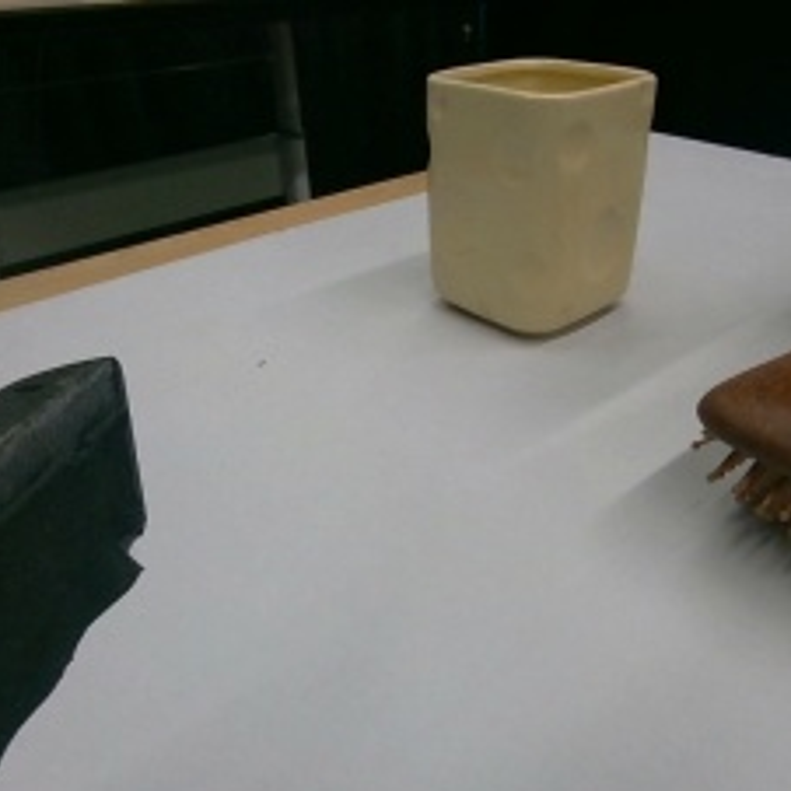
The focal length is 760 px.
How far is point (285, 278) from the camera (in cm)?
43.2
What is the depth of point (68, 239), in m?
1.648
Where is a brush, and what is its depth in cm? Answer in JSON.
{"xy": [785, 411], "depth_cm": 23.0}
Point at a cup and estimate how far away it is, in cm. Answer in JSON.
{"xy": [540, 120], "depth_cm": 30.0}
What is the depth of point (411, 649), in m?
0.204
